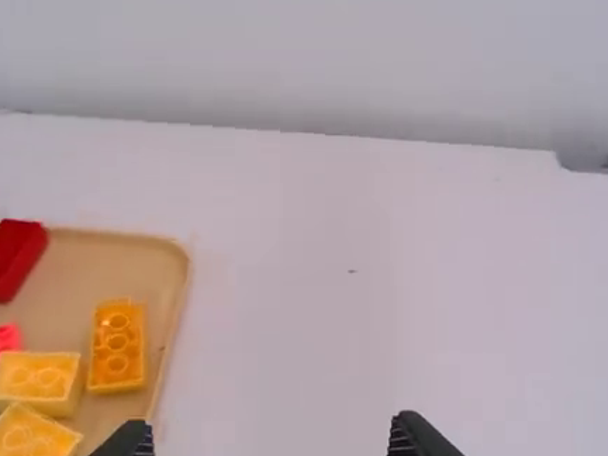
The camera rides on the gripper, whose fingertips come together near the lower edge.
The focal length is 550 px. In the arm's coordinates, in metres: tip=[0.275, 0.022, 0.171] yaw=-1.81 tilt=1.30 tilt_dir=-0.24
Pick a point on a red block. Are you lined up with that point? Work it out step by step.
Red block: at (2, 262)
Spot straight below the gripper: below the picture
Gap right in the picture ≈ -0.185 m
Gap up in the picture ≈ 0.229 m
Picture right, in the arm's axes = (cos(yaw), sin(yaw)) = (cos(-1.81), sin(-1.81)) = (-0.237, -0.972)
Picture up, in the arm's axes = (-sin(yaw), cos(yaw)) = (0.972, -0.237)
Move = gap right × picture right + gap up × picture up = -0.185 × (-0.237, -0.972) + 0.229 × (0.972, -0.237) = (0.266, 0.126) m
New position = tip + move = (0.275, 0.022) + (0.266, 0.126) = (0.541, 0.148) m
Length of the move = √(0.266² + 0.126²) = 0.294 m
Lined up (within 0.02 m)? 0.294 ≥ 0.02, so no
